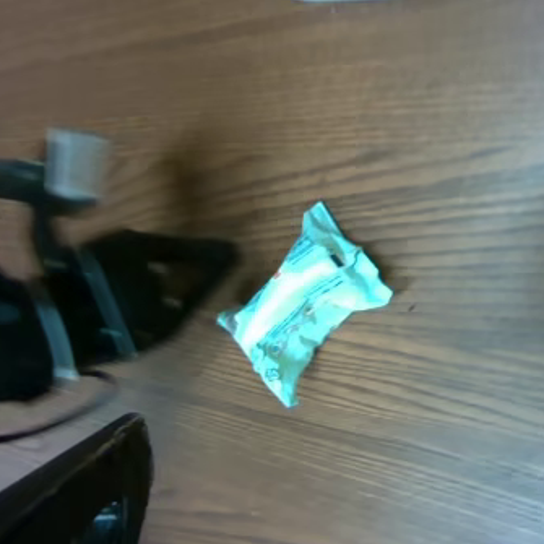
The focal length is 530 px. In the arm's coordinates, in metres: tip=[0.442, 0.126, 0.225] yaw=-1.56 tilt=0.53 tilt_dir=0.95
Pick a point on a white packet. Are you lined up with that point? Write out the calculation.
White packet: pixel (325, 284)
Going straight down, the gripper lands at: (523, 267)
Gap right in the image ≈ -0.117 m
Gap up in the image ≈ -0.017 m
Image right, in the arm's axes = (cos(yaw), sin(yaw)) = (cos(-1.56), sin(-1.56)) = (0.011, -1.000)
Image up, in the arm's axes = (-sin(yaw), cos(yaw)) = (1.000, 0.011)
Move = gap right * image right + gap up * image up = -0.117 * (0.011, -1.000) + (-0.017) * (1.000, 0.011) = (-0.018, 0.117) m
Goal = tip + move = (0.442, 0.126) + (-0.018, 0.117) = (0.424, 0.243) m
Length of the move = sqrt((-0.018)^2 + 0.117^2) = 0.118 m
Lined up (within 0.02 m)? 0.118 >= 0.02, so no
